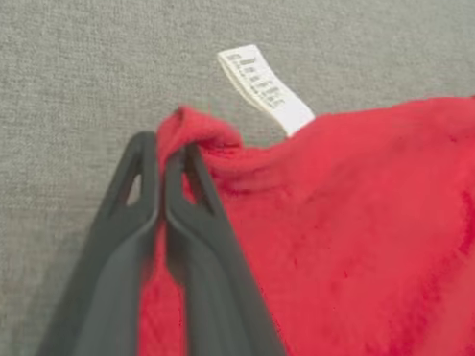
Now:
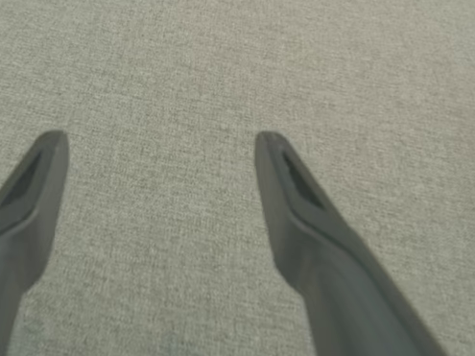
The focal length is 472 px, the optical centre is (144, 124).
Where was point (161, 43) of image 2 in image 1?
out of view
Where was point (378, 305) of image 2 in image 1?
on the gripper
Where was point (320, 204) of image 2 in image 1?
on the gripper
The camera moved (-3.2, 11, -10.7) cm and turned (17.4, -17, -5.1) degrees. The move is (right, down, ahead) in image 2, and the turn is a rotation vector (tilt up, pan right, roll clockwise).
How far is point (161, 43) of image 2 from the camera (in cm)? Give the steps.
In image 1: out of view, so can't triangulate
Depth by eye ≈ 23.8 cm
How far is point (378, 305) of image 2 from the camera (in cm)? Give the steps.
In image 1: it moves with the camera, so can't triangulate
Depth by eye ≈ 6.9 cm
